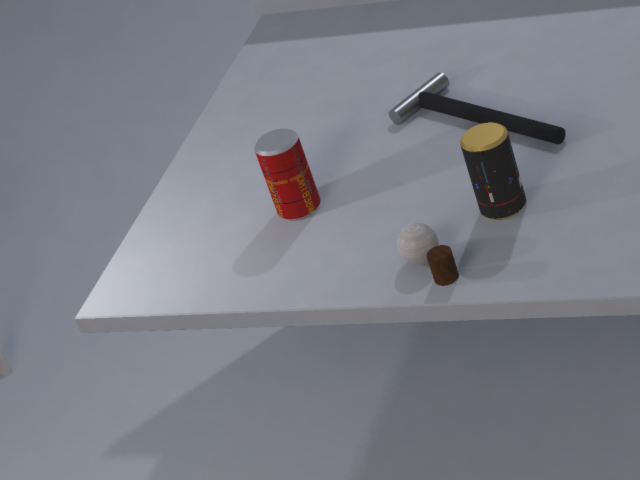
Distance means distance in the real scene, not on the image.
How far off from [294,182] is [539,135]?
358mm

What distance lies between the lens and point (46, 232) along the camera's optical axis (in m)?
4.207

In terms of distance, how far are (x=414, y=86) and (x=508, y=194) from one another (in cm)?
44.4

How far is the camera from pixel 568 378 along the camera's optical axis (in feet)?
10.824

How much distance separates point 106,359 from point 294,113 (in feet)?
2.914

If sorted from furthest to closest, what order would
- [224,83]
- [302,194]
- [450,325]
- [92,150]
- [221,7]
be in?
[221,7] → [92,150] → [450,325] → [224,83] → [302,194]

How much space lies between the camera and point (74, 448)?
354.2cm

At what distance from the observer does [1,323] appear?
396.0cm

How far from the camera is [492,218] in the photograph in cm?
265.6

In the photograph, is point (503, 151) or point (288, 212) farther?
point (288, 212)

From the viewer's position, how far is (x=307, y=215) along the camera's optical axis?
2.801 m

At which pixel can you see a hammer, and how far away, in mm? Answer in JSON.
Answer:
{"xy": [470, 112], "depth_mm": 2870}

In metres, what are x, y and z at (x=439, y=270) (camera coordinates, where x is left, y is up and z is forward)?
(-0.158, -0.040, 2.556)

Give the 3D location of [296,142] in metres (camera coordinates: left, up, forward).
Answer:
(0.033, 0.139, 2.752)

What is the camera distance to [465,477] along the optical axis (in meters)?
3.170

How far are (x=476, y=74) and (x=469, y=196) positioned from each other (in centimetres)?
33.6

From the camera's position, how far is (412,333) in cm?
353.0

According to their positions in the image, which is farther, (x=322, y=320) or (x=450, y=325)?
(x=450, y=325)
